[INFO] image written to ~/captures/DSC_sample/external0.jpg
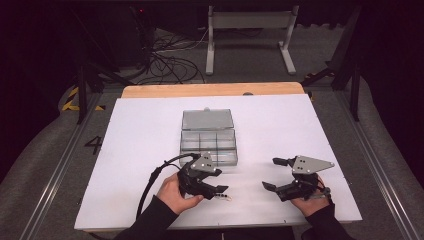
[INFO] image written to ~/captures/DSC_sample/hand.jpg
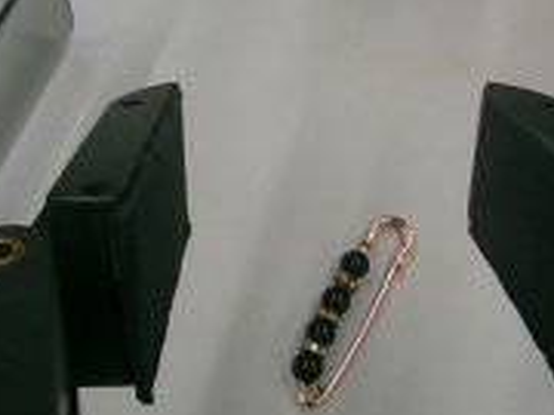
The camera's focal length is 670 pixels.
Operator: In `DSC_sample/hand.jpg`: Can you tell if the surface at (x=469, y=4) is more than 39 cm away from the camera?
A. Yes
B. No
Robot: B.
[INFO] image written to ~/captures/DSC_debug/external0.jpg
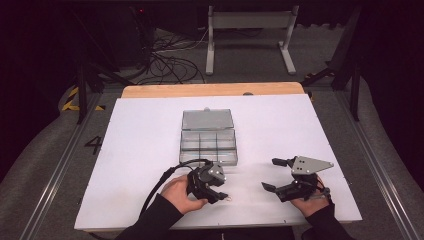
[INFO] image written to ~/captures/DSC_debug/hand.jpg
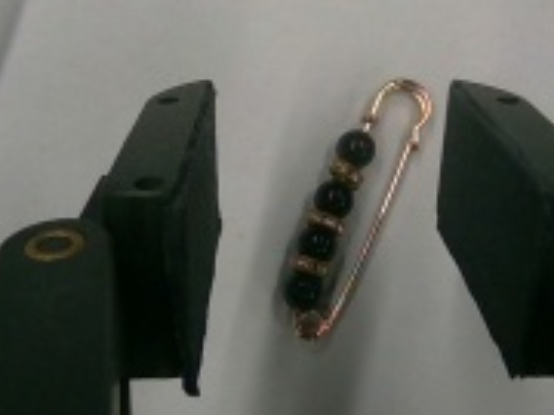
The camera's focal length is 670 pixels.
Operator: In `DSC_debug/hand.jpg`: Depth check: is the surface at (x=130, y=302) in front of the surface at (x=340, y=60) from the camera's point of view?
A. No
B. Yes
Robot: B.
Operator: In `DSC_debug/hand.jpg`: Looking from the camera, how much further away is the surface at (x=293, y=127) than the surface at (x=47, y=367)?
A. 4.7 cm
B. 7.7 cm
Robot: B.
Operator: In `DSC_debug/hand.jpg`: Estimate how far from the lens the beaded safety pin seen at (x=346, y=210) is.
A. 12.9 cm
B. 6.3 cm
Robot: A.
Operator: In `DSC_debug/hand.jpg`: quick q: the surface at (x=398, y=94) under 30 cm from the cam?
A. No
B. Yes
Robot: B.
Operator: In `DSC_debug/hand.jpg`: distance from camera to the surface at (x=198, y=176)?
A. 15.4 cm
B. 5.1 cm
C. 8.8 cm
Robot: C.
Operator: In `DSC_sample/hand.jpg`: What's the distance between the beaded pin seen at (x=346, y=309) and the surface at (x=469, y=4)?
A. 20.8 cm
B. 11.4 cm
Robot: B.
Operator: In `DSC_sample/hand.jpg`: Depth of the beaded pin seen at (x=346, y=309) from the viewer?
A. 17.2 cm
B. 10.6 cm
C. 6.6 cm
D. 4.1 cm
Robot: A.
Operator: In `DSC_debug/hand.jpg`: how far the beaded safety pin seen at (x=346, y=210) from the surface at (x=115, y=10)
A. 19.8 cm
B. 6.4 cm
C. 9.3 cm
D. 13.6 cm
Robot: B.
